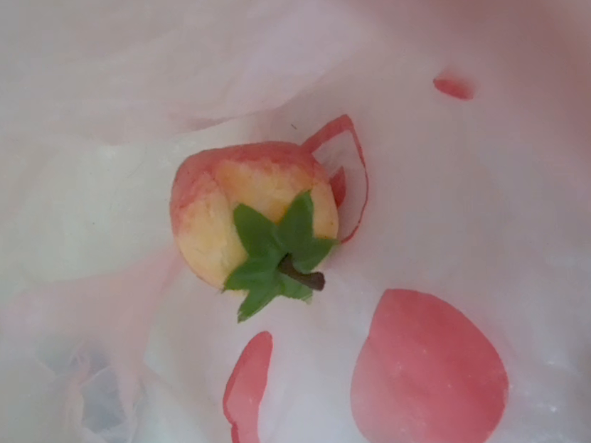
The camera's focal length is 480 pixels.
<question>What's the length of the vector from the point at column 272, row 202 to the point at column 237, row 426? (Unit: centimetres)</question>
<answer>8.9 centimeters</answer>
<question>Work out how much farther the point at column 384, row 276 lies from the camera than the point at column 539, row 312 does. (Unit: centimetres)</question>
<answer>4.1 centimeters</answer>
<question>How far into the scene is the point at column 321, row 345, counting from the camera? (Unit: centimetres)</question>
<answer>17.8 centimeters</answer>
<question>Would you say the point at column 590, row 418 sits under 7 centimeters away from the camera? Yes or no?</question>
<answer>no</answer>
<question>depth check: the point at column 528, row 373 beyond the point at column 237, row 426? Yes or no?</question>
<answer>no</answer>
<question>I need to know if the point at column 272, row 202 is closer than 8.8 centimeters to the camera. Yes or no?</question>
<answer>no</answer>
<question>How far from the point at column 384, row 276 is the point at column 528, row 373? (Unit: centimetres)</question>
<answer>5.5 centimeters</answer>
